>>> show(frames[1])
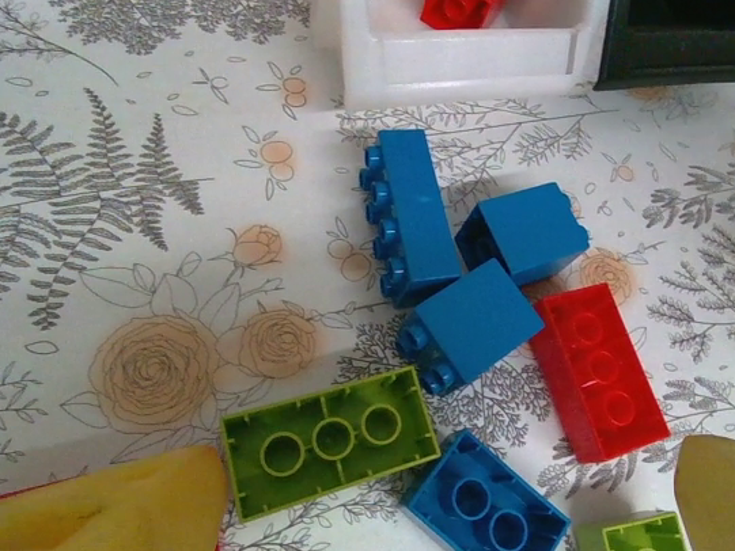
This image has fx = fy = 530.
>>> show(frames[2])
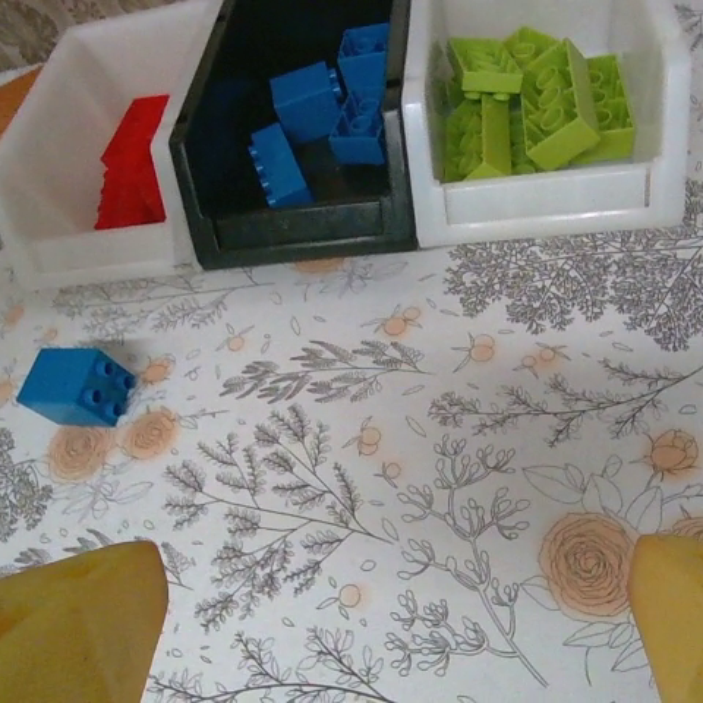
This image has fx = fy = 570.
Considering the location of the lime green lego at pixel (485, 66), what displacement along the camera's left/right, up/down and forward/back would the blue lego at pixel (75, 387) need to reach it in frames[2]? right 21.0 cm; up 17.3 cm; forward 2.5 cm
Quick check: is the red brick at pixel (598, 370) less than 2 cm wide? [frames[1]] no
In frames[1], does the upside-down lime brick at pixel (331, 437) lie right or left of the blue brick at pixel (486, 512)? left
